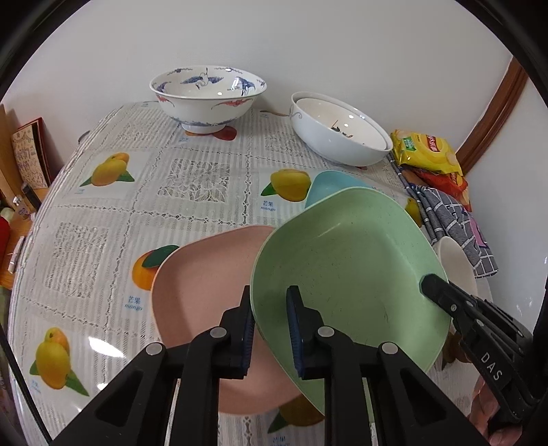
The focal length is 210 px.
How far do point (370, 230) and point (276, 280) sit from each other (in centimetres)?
8.9

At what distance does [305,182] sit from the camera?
0.264 meters

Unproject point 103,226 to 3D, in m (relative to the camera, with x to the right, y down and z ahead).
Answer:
(-0.177, -0.013, 0.171)

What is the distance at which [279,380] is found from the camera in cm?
13.9

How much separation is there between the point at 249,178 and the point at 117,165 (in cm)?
18.3

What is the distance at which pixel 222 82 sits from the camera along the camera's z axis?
30.0 centimetres

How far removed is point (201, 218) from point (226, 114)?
150 mm

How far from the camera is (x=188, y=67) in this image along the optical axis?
0.261m

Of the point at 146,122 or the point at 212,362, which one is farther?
the point at 146,122

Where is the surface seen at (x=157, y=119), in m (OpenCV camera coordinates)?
(-0.198, -0.209, 0.286)

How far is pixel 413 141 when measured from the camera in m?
0.353

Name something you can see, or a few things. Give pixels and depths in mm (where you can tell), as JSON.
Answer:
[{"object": "pink plate", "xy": [202, 284], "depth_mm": 165}, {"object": "blue-patterned bowl", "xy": [207, 96]}, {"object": "green square plate", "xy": [346, 271], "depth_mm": 147}, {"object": "blue plate", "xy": [325, 185], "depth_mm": 257}]

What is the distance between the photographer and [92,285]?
14.0 centimetres

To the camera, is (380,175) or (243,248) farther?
(380,175)

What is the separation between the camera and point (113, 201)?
7.43 inches

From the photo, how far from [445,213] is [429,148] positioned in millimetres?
185

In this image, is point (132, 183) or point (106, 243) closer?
point (106, 243)

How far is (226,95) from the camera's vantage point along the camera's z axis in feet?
1.021
